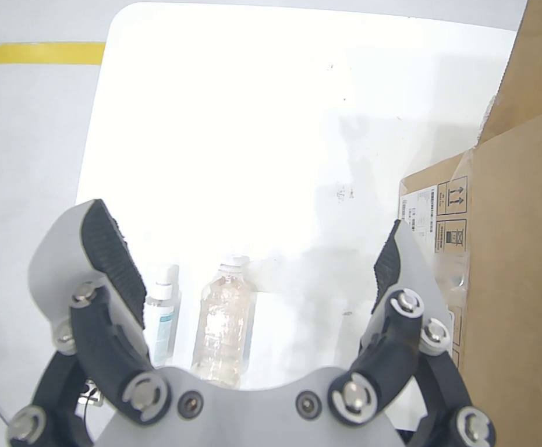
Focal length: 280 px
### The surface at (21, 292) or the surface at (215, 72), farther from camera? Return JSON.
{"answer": "surface at (21, 292)"}

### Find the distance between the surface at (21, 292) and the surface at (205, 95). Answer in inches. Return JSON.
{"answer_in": 47.3}

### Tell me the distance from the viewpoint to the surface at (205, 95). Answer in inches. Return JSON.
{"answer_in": 16.3}

